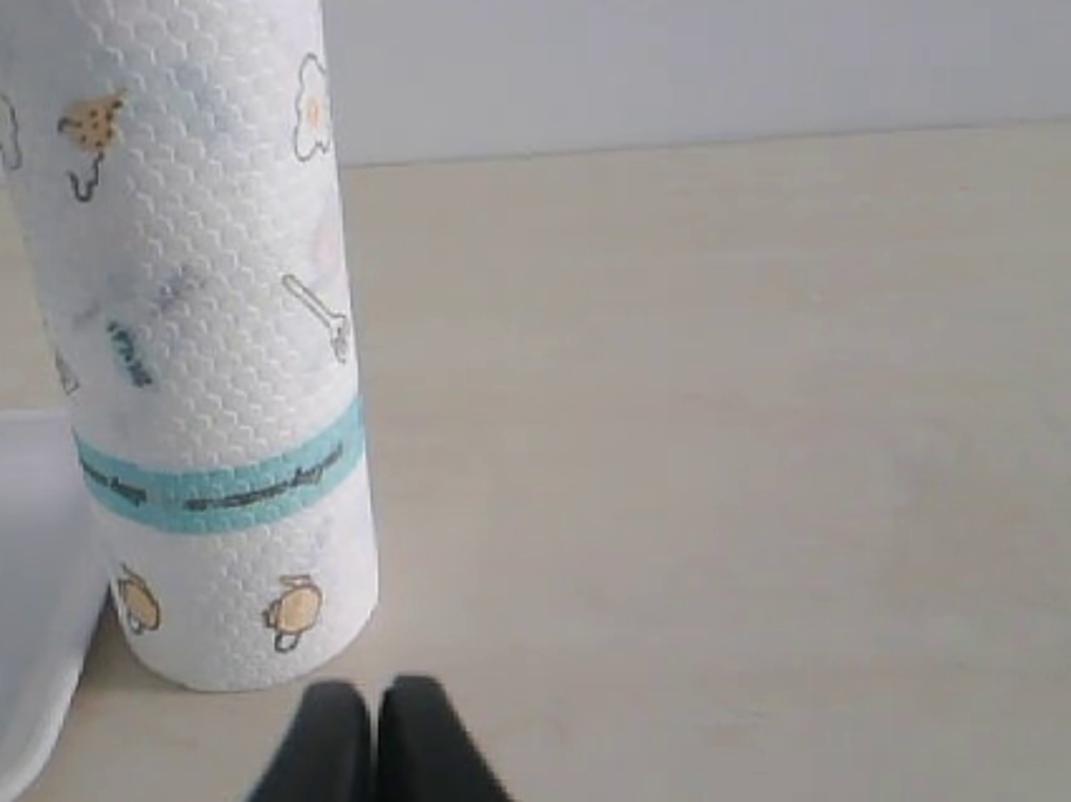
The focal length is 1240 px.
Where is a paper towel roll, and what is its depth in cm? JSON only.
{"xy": [142, 16], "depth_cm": 25.7}
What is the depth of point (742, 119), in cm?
65.1
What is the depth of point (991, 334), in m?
0.479
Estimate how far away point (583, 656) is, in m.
0.361
